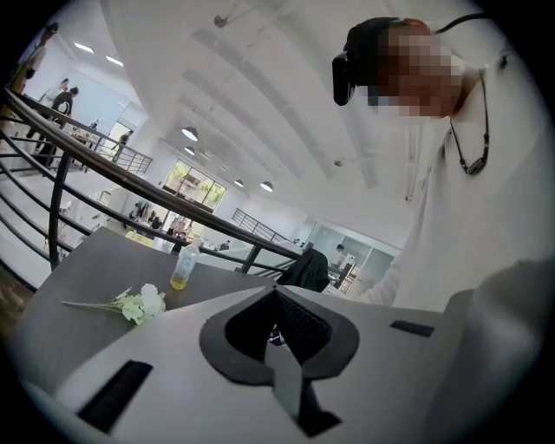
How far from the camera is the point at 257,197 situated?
7.17 metres

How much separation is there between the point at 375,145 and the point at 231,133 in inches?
182.69

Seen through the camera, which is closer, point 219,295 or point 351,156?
point 219,295

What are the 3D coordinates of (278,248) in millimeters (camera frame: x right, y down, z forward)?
(33, 247, 1187)

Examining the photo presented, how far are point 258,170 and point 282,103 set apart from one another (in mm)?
3900

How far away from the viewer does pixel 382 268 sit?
3566mm

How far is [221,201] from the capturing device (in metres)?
6.91

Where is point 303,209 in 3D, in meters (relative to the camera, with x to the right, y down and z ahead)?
(1.093, -0.464, 4.908)

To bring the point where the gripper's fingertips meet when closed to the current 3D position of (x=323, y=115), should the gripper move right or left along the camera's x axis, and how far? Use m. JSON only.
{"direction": "right", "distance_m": 1.044}

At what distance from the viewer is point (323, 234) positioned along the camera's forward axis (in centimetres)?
553.2

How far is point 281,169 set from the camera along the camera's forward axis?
537.9cm

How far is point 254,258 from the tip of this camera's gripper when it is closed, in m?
0.98

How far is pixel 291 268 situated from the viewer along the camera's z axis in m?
1.11

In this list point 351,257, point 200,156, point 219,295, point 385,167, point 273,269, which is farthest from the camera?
point 200,156

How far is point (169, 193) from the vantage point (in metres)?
0.58

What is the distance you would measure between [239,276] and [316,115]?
11.092ft

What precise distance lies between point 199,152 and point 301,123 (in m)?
4.90

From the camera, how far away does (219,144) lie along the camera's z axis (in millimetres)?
5074

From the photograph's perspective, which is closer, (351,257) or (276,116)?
(276,116)

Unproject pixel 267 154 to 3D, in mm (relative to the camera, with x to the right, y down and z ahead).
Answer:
(-295, -2581, 4734)

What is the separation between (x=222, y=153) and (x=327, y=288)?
6.82 metres

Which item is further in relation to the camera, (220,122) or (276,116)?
(220,122)

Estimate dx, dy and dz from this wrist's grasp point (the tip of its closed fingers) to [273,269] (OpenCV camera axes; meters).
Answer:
(-0.024, 0.416, 1.136)

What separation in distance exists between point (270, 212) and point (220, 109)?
4.50 meters

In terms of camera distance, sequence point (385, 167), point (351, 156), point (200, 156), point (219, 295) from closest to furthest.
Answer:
1. point (219, 295)
2. point (385, 167)
3. point (351, 156)
4. point (200, 156)

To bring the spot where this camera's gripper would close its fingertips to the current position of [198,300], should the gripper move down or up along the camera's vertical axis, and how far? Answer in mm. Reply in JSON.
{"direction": "down", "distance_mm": 259}

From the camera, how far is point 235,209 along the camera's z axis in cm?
719.8
